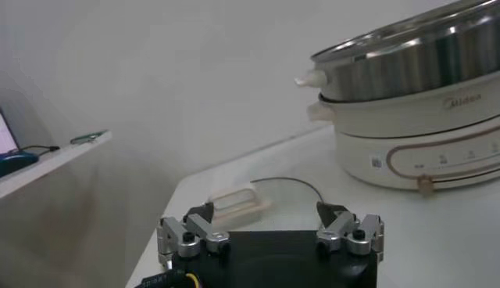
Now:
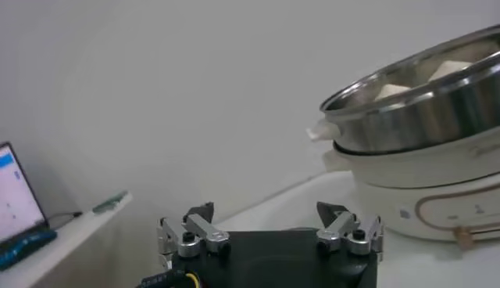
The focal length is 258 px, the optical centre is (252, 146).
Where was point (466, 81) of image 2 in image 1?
[453, 29]
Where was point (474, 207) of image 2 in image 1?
[439, 157]
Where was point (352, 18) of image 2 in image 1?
out of view
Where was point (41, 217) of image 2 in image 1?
[14, 147]
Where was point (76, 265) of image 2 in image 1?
[52, 202]
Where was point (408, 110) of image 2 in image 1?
[394, 56]
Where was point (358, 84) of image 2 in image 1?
[352, 42]
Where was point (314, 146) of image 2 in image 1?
[300, 106]
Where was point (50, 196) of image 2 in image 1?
[25, 129]
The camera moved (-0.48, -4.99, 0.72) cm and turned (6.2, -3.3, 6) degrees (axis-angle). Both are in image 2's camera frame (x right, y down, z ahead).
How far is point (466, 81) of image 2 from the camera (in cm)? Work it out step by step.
Same point in image 1: (453, 29)
Lens distortion: small
Corrected for the turn = (453, 29) rotated by (-6.2, 3.3, -6) degrees = (455, 36)
Parallax in y = 36 - 81 = -45 px
Pixels from centre = 36 - 146 = -110 px
Depth = (focal length * move down - pixels from centre * move ahead) / parallax = (258 * (-4.99) - (-110) * 0.72) / (-45) = (-1287.42 - (-79.2)) / (-45) = -1208.22 / (-45) = 26.8 cm
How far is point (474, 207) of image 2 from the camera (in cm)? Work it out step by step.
Same point in image 1: (439, 157)
Lens distortion: small
Corrected for the turn = (439, 157) rotated by (-6.2, 3.3, -6) degrees = (466, 165)
Parallax in y = 165 - 207 = -42 px
Pixels from centre = 165 - 146 = 19 px
Depth = (focal length * move down - pixels from centre * move ahead) / parallax = (258 * (-4.99) - 19 * 0.72) / (-42) = (-1287.42 - 13.68) / (-42) = -1301.1 / (-42) = 31.0 cm
